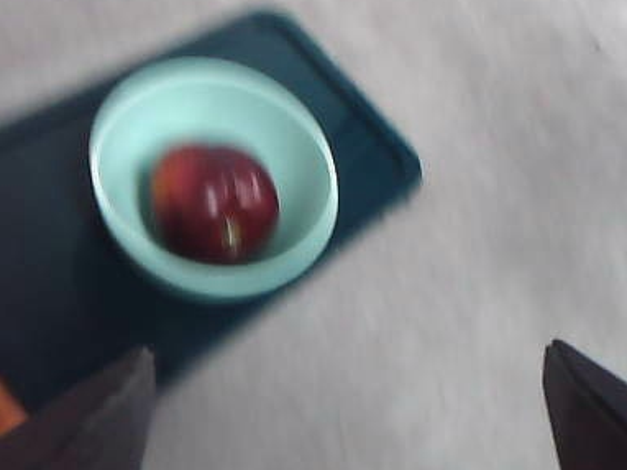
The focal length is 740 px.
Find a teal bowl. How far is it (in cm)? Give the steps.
Location: (184, 99)
Endpoints: (103, 214), (325, 139)
Size in pixels = √((325 − 103)² + (214 − 139)²) = 234 px
True size ≈ 12.3 cm
Depth = focal length × true size / size in pixels = 740 × 12.3 / 234 = 38.9 cm
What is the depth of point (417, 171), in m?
0.479
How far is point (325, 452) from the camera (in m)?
0.375
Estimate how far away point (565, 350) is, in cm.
11.7
